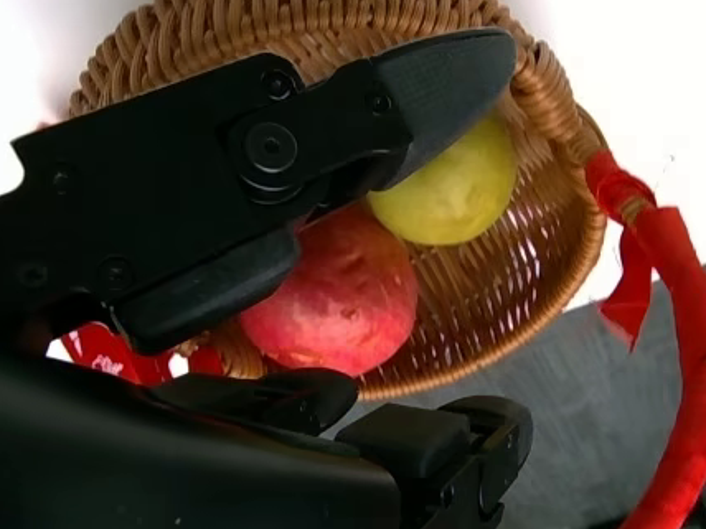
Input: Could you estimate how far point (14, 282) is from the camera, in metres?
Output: 0.070 m.
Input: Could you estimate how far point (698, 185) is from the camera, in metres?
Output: 0.327 m.
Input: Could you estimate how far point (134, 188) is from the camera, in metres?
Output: 0.077 m.
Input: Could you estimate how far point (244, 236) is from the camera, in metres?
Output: 0.082 m.
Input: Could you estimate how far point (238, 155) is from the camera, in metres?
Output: 0.081 m.
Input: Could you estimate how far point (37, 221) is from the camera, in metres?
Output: 0.072 m.
